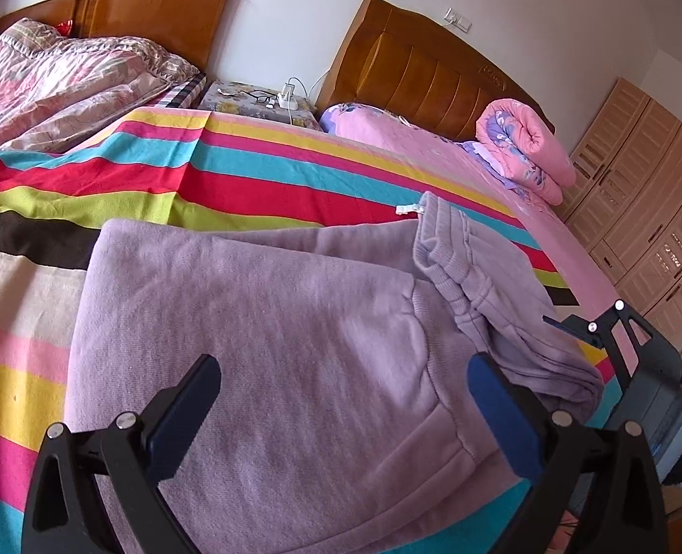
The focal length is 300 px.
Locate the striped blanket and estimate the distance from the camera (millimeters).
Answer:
(259, 167), 320 millimeters

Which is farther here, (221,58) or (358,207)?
(221,58)

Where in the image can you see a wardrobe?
(656, 216)

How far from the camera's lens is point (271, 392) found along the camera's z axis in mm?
134

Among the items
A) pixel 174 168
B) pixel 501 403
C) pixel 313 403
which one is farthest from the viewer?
pixel 174 168

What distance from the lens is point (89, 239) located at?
6.68 inches

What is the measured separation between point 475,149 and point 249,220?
1.57m

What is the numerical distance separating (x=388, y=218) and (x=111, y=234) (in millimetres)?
294

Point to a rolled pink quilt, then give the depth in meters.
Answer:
[525,148], 1.199 meters

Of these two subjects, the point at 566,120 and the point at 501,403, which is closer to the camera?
the point at 501,403

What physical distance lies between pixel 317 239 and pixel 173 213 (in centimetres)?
12.2

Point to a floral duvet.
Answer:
(51,80)

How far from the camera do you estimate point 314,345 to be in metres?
0.16

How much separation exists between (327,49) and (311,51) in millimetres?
83

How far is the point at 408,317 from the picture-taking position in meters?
0.19

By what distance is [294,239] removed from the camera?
23.2 cm

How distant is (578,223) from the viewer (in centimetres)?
204.7

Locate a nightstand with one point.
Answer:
[254, 100]

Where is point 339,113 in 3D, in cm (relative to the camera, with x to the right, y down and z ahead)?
(-0.7, -70.1, 114.8)

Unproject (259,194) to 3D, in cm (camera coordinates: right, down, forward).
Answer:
(-8.2, -8.3, 28.7)

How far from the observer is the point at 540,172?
1278 mm

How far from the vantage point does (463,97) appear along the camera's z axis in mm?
1365

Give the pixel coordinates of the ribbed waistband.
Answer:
(448, 264)
